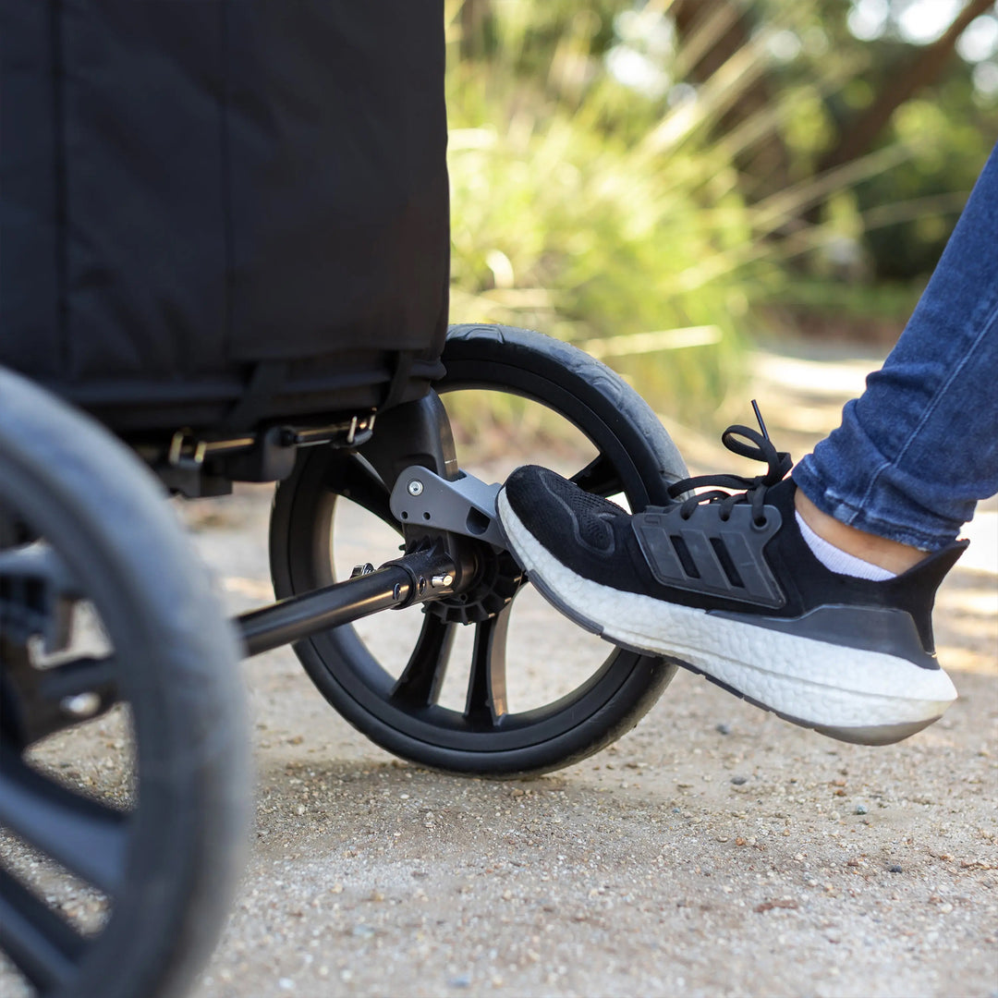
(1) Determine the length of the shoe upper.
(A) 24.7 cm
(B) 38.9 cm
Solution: (A) 24.7 cm
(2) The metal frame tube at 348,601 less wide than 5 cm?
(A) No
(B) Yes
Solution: (B) Yes
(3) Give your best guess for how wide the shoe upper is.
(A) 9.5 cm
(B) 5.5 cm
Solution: (A) 9.5 cm
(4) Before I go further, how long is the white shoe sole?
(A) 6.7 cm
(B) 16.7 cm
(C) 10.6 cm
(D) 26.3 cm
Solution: (D) 26.3 cm
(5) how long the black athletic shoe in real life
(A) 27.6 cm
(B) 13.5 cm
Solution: (A) 27.6 cm
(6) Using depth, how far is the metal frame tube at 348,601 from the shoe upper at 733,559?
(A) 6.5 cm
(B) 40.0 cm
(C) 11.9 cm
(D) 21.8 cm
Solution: (D) 21.8 cm
